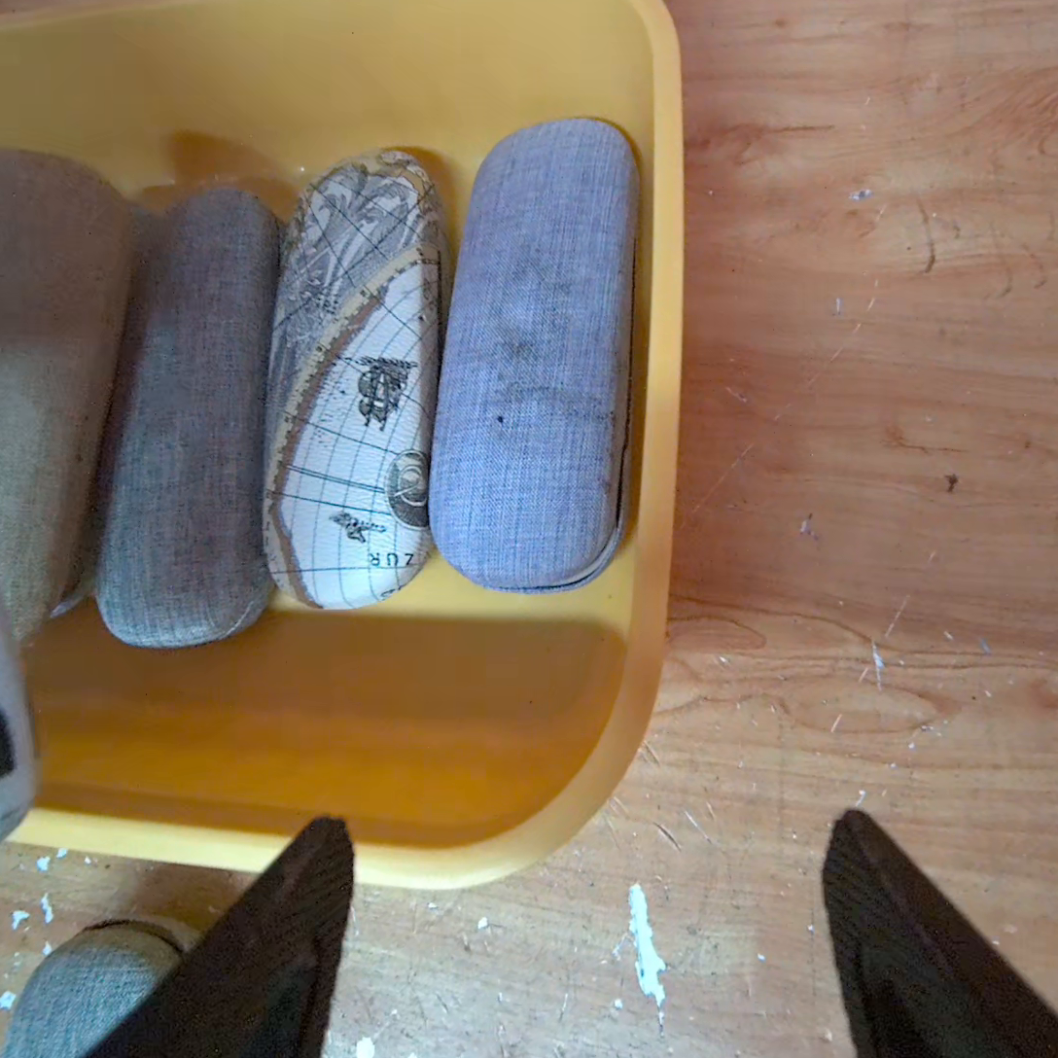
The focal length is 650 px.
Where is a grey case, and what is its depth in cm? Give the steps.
Pixel: (529, 477)
Endpoints: (522, 591), (549, 123)
Apparent span = sqrt((549 - 522)^2 + (591 - 123)^2) = 469 px
Physical span ≈ 15.4 cm
Distance = focal length * physical span / apparent span = 650 * 15.4 / 469 = 21.3 cm
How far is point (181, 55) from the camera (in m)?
0.248
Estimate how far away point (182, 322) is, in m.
0.229
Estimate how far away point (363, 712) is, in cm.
22.4
